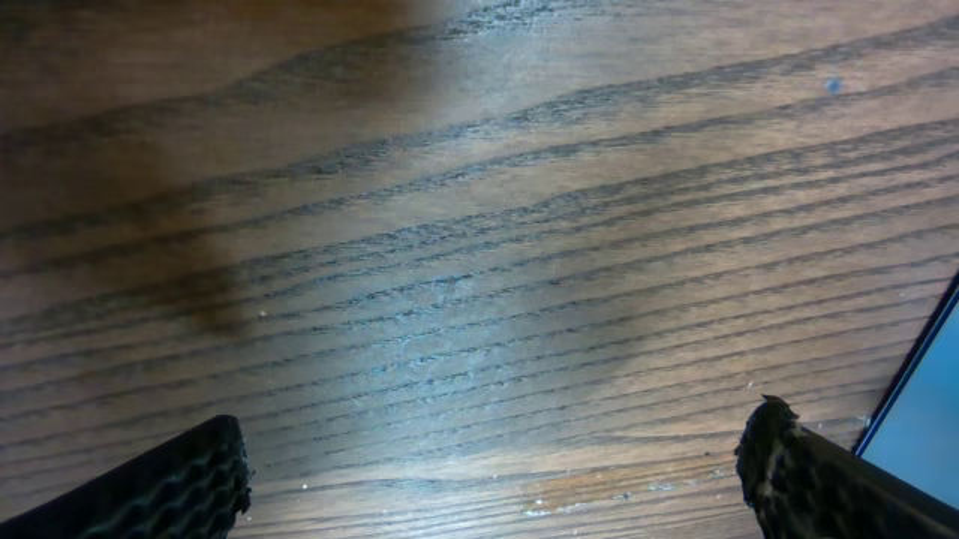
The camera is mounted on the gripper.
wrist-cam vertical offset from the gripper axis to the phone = Down 0.060 meters.
